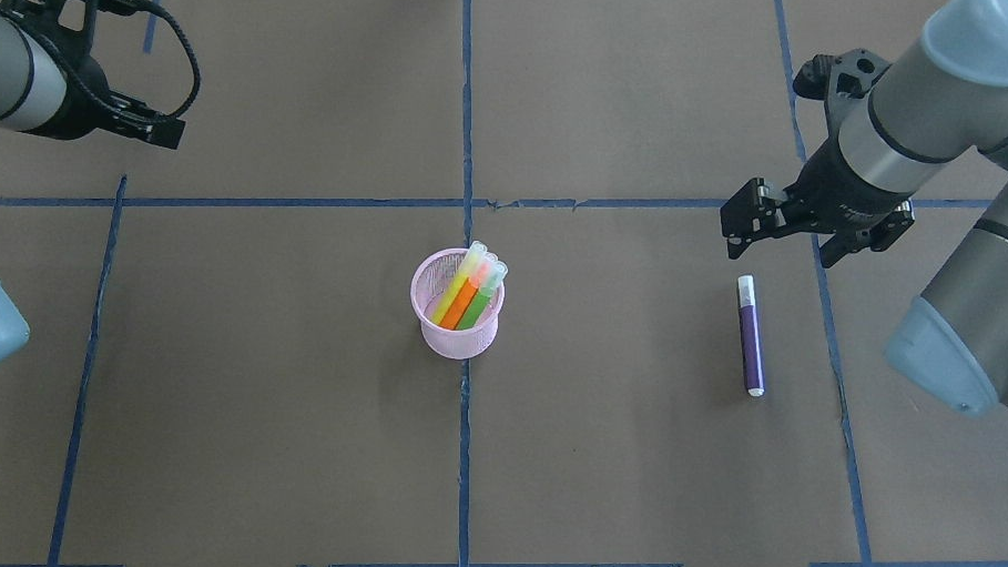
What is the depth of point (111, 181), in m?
0.898
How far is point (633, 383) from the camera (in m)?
0.826
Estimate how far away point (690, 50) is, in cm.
97.8
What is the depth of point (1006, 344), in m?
0.475
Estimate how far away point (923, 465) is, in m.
0.795
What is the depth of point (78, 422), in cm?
80.3
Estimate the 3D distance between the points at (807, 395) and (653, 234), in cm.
24.0
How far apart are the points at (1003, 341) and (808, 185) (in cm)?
19.4
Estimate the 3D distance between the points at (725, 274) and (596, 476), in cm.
27.1
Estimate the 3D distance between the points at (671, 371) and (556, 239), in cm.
19.6
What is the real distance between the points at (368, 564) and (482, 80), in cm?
57.4
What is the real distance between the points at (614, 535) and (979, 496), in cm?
37.7
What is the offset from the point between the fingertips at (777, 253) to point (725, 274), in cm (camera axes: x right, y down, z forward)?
-1.1, 1.7, 12.6
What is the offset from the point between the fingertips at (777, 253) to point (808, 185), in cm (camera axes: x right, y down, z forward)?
-2.1, -4.7, -12.2
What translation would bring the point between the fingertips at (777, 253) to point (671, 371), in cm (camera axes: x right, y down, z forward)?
-8.1, 12.1, 8.8
